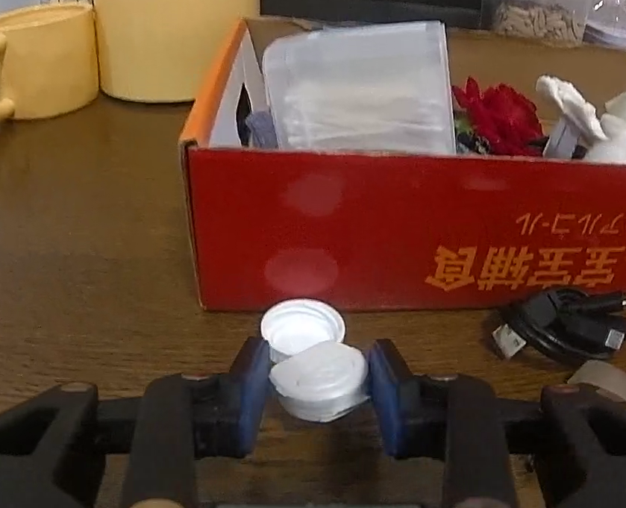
The distance from the camera to point (9, 77) is 36.7 cm.
Seen from the camera, point (10, 316) lies at a depth of 21.1 cm.
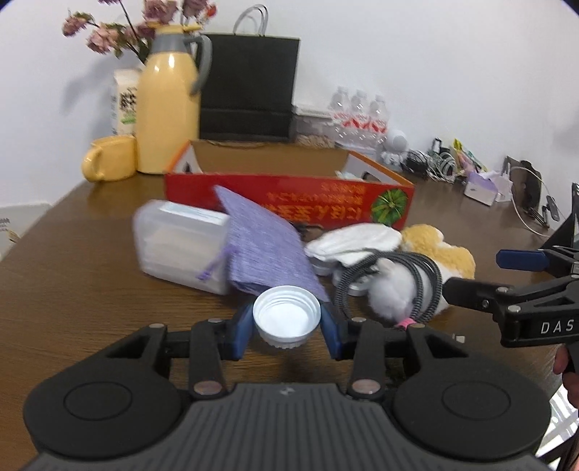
The distance from the camera to point (84, 258) is 23.6 cm.
Seen from the camera, point (370, 125) lies at a depth of 73.5 cm.
